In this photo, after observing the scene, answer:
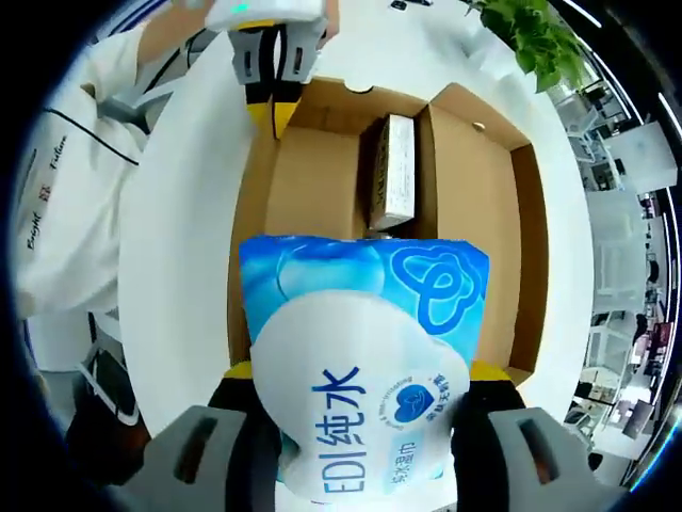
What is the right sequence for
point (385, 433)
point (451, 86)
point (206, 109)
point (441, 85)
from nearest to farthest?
1. point (385, 433)
2. point (451, 86)
3. point (206, 109)
4. point (441, 85)

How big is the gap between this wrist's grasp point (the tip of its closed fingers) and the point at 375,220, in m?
0.137

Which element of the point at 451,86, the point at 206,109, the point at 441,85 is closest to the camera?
the point at 451,86

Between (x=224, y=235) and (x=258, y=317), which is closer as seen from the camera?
(x=258, y=317)

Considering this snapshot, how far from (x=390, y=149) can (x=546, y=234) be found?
0.206 meters

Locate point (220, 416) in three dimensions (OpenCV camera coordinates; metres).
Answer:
(-0.045, 0.050, 0.049)

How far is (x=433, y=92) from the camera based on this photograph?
0.307m

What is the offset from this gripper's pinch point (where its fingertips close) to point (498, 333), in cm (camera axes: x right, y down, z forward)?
(14.2, 2.5, 7.7)

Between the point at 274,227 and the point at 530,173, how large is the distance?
321 mm

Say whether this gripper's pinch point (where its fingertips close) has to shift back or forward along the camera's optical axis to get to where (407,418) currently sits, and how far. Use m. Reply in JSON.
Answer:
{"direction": "back", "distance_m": 0.067}

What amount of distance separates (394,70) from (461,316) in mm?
420

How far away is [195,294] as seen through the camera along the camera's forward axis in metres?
0.201

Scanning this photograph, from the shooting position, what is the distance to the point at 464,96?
167mm

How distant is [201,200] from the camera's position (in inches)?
8.22

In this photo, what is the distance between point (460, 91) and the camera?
0.161 metres

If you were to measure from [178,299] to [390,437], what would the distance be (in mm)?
257

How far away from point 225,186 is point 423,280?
0.247m

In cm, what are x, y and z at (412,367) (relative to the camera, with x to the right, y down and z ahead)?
(1.6, 3.2, 6.2)

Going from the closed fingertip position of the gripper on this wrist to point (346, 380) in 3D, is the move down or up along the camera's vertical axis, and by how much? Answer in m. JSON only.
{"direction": "up", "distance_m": 0.021}

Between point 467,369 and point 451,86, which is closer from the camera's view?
point 467,369

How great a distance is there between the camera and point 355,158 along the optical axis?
0.833 feet

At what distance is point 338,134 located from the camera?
250 mm

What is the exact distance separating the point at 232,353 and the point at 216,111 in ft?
1.005

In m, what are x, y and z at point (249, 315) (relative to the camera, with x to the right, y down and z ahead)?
(-0.037, 0.018, 0.068)

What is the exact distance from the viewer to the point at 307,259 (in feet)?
0.231

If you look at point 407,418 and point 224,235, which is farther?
point 224,235

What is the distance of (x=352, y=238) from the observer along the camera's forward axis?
0.246 meters
